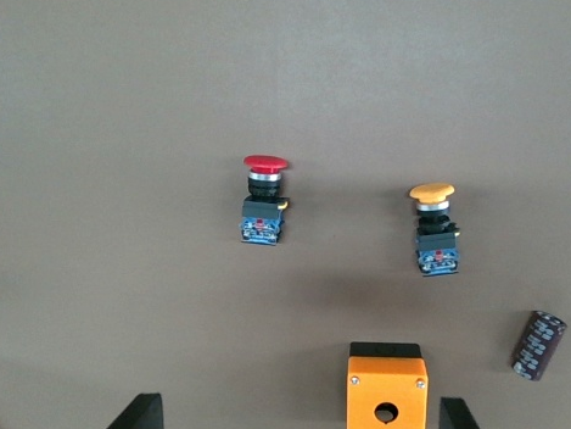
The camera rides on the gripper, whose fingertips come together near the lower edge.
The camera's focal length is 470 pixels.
Tell me whether the red-capped button at (262, 165) is above or below the gripper axis in the wrist view, and how far. -> Up by 9.3 centimetres
Moving forward 18 centimetres along where it's aimed, does the hand stay short of the red-capped button at (262, 165)? Answer yes or no. -> Yes
how far left-right is the red-capped button at (262, 165) relative to the hand -> Left by 5.1 centimetres
